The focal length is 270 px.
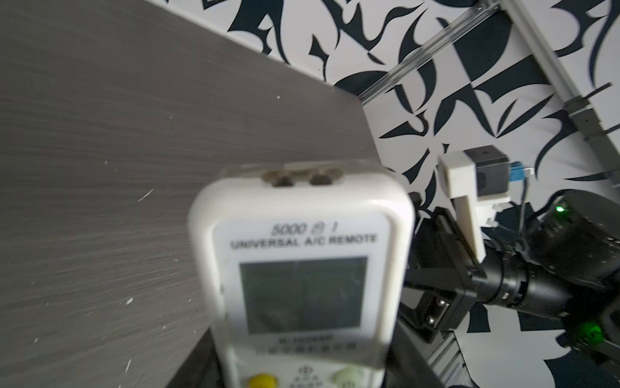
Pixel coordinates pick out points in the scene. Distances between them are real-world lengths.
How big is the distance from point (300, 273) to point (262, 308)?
0.045 feet

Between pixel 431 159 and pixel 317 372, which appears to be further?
pixel 431 159

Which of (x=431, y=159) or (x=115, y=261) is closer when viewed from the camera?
(x=115, y=261)

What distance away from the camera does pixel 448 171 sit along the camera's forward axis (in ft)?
0.732

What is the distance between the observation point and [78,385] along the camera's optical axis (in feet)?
0.814

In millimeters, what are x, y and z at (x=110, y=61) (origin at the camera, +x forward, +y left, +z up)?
(359, 281, 175)

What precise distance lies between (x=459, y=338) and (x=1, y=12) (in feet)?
3.497

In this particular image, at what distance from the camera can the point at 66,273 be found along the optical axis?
0.264 m

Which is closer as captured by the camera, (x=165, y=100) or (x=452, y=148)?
(x=165, y=100)

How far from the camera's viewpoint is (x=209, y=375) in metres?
0.071

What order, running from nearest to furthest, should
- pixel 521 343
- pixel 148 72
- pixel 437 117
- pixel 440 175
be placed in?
1. pixel 440 175
2. pixel 148 72
3. pixel 521 343
4. pixel 437 117

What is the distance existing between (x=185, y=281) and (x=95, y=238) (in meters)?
0.108

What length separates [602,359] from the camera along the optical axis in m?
0.249

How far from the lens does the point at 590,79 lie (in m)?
0.586

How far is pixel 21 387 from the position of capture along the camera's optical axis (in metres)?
0.225

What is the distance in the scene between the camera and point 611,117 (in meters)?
0.565

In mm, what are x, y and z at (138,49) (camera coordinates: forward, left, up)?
(394, 266, 208)

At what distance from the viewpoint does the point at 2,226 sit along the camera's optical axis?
0.795ft

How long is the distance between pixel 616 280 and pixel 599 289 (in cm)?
1.7

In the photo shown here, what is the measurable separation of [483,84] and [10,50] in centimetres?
92.1

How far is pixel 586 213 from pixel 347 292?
26.2 cm

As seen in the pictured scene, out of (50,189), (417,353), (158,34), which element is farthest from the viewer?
(158,34)

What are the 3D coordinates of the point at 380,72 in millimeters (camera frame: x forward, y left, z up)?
(863, -229, 373)
